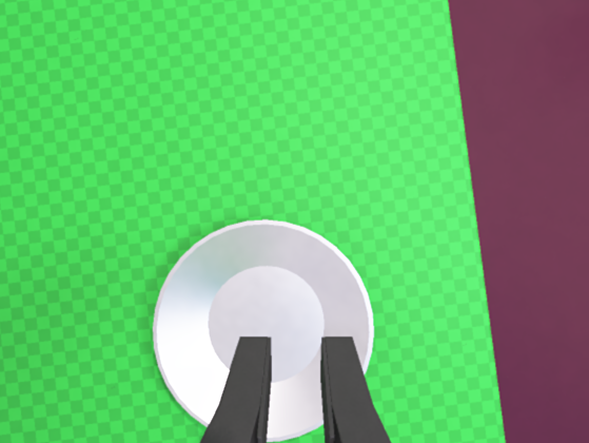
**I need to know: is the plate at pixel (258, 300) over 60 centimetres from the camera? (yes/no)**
no

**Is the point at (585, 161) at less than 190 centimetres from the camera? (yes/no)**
yes

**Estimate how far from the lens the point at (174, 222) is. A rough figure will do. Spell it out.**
thirty-three centimetres

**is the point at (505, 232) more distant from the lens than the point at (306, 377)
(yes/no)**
yes

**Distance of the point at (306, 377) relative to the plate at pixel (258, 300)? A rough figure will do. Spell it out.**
seven centimetres

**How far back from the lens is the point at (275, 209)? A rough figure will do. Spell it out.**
thirty-three centimetres

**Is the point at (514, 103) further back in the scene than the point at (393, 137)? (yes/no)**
yes

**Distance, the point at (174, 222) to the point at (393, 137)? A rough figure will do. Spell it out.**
nineteen centimetres

